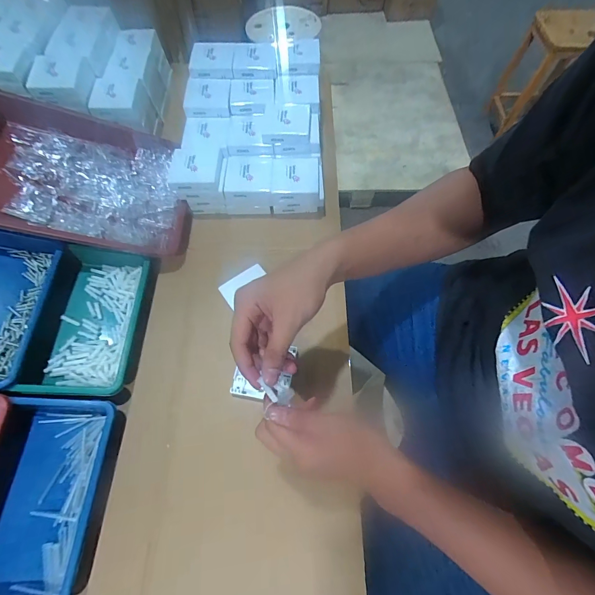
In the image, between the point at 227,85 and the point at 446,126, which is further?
the point at 446,126

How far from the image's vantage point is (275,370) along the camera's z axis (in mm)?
305

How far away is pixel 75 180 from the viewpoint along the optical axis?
54.6 cm

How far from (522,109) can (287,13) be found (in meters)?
1.253

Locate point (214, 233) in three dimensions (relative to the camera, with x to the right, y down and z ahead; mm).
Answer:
(-161, -123, 606)

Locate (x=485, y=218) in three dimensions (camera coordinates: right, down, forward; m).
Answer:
(0.233, -0.098, 0.392)

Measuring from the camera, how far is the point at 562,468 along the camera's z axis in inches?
9.72

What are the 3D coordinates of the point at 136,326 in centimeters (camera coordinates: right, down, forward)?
(-25.9, 4.6, 50.1)

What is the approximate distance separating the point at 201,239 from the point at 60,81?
1.191 ft

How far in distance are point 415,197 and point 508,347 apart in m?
0.198

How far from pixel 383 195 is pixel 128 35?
3.748 ft

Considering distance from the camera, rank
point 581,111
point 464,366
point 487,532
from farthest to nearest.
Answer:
point 464,366 → point 487,532 → point 581,111

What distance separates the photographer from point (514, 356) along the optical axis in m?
0.311

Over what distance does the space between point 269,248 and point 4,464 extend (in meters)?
0.479

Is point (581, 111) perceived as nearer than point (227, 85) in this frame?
Yes

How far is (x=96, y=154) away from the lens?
22.96 inches

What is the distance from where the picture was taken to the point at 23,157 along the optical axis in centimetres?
53.1

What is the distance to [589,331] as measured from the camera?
0.735ft

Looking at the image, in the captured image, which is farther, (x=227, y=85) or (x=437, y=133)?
(x=437, y=133)

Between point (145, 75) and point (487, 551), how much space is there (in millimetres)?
897

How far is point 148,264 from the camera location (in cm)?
53.4

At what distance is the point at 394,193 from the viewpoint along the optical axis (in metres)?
1.501

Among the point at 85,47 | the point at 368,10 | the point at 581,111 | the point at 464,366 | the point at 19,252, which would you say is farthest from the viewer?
the point at 368,10
